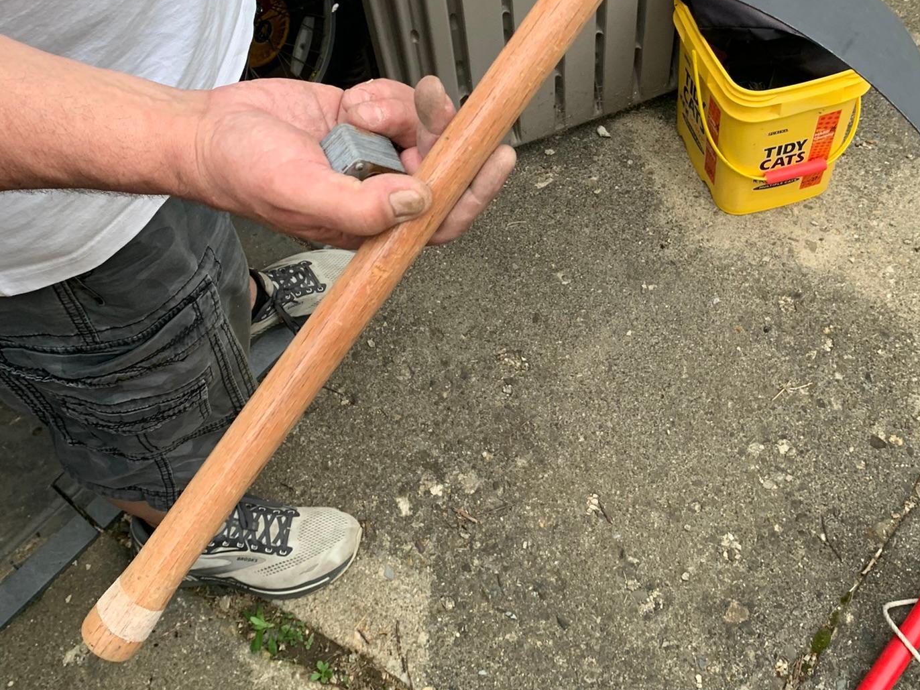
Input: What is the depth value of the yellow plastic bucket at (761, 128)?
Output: 1.4 m
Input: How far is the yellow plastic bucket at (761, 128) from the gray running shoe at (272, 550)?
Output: 0.8 m
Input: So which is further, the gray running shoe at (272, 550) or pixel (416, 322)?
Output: pixel (416, 322)
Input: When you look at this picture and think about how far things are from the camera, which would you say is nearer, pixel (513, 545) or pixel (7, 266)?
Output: pixel (7, 266)
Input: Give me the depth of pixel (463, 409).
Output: 1.4 m
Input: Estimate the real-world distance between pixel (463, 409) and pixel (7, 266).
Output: 0.7 m
